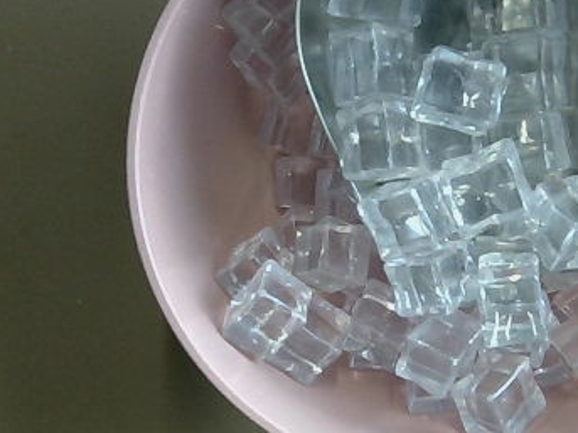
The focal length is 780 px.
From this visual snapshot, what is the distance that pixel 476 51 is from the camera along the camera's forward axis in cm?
24.8

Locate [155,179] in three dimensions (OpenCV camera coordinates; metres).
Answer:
(-0.042, -0.012, 0.252)

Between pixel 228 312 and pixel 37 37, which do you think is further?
pixel 37 37

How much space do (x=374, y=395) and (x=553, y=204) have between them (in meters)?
0.10

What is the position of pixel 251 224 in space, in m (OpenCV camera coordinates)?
(-0.015, 0.003, 0.315)

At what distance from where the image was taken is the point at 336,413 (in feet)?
0.89

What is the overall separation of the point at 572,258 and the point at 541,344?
0.103 ft

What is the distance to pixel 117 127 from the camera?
1.118 feet

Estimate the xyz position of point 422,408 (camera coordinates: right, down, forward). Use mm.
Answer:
(49, 71, 280)

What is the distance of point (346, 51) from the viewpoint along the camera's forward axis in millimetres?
249

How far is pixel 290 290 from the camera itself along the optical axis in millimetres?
272

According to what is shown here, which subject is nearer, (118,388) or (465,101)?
(465,101)

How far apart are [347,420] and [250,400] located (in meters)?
0.04

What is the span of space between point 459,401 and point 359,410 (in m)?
0.04

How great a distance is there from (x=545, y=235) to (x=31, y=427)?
23.0cm

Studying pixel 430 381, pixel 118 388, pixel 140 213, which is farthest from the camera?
pixel 118 388

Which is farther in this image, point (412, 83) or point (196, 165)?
point (196, 165)

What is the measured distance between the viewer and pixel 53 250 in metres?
0.34

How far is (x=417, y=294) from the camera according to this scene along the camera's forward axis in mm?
251

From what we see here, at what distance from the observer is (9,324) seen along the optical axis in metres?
0.34

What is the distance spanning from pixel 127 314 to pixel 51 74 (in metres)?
0.11

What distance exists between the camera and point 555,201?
245 millimetres

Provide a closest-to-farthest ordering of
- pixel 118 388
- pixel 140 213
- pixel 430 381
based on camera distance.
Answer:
pixel 140 213 < pixel 430 381 < pixel 118 388
